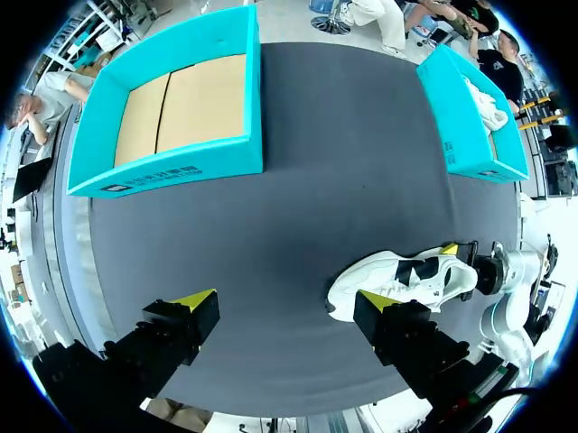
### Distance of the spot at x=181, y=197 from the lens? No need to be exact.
I'd estimate 30 centimetres.

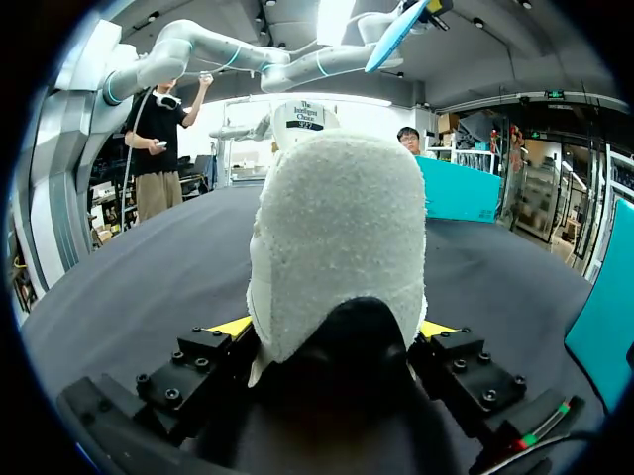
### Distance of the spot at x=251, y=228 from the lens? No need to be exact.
I'd estimate 33 centimetres.

